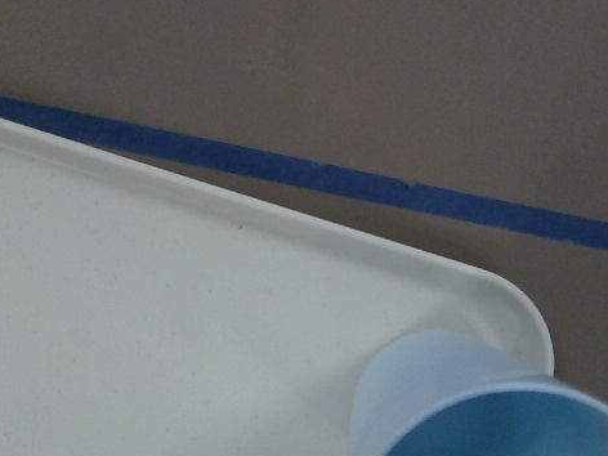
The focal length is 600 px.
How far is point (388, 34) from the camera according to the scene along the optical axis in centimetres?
20.3

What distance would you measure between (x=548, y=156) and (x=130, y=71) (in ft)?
0.484

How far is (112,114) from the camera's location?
0.676ft

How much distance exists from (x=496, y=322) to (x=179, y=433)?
118 mm

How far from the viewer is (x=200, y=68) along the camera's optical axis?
0.205m

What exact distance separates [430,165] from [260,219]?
0.203 ft

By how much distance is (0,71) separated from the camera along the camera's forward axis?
0.672ft

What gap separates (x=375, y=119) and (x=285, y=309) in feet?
0.241

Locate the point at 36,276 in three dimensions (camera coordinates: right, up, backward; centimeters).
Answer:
(-9.2, -1.7, -20.9)

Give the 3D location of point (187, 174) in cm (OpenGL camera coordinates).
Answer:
(-4.0, 1.9, -20.8)

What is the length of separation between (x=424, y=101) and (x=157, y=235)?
0.103m

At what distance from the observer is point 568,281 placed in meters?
0.211

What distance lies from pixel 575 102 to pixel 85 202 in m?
0.173

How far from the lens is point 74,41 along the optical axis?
0.204 m

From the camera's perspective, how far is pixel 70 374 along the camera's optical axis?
213mm

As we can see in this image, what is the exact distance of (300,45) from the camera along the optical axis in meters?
0.204

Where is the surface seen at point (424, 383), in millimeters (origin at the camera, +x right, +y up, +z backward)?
(36, -47, -182)

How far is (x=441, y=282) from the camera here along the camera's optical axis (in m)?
0.205
